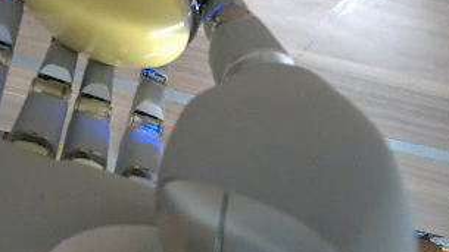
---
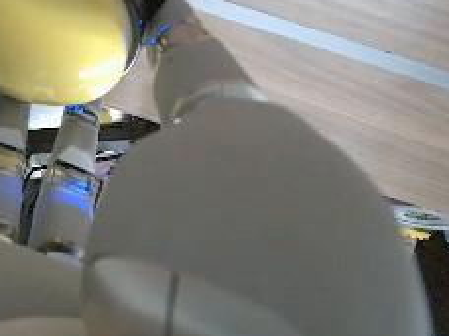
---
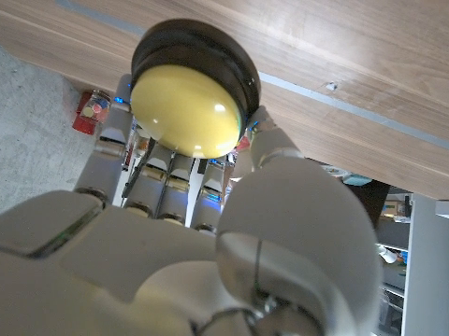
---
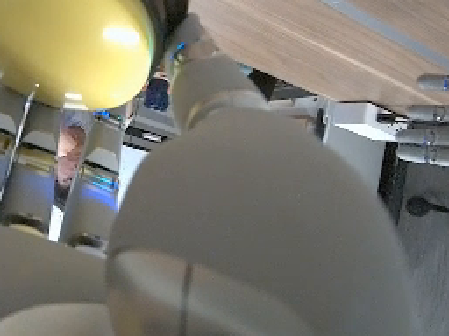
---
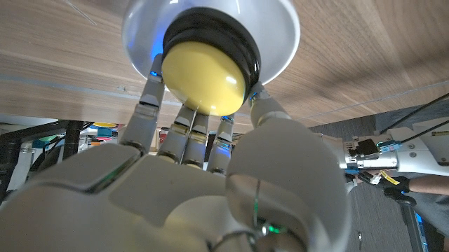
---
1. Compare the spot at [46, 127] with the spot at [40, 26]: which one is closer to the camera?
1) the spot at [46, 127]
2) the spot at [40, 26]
2
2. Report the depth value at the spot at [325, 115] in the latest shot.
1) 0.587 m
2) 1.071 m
1
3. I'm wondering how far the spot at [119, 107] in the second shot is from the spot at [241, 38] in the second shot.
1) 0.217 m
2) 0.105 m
1
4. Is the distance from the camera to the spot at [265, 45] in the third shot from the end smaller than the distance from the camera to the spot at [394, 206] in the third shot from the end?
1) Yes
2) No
1
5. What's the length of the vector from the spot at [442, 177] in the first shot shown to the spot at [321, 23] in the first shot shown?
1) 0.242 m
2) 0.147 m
1
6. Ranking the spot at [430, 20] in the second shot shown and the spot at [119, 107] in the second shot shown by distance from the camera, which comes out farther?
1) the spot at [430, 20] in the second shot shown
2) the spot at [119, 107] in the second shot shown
2
